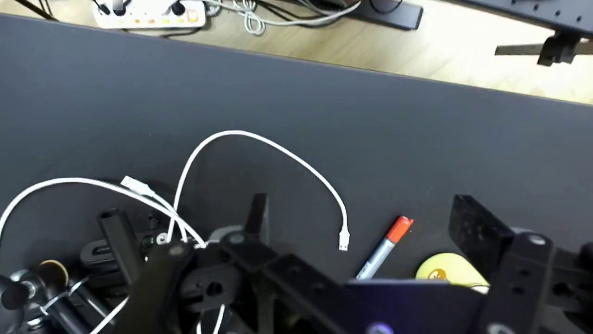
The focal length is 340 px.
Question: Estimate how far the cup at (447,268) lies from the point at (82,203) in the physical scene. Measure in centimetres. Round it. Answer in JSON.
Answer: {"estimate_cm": 52}

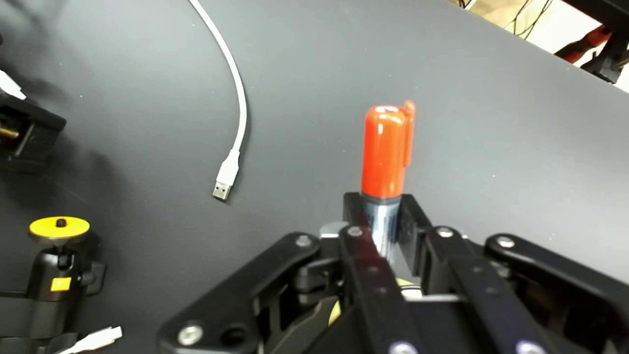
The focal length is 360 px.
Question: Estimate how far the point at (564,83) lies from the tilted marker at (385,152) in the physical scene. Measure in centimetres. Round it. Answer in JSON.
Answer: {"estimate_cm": 27}

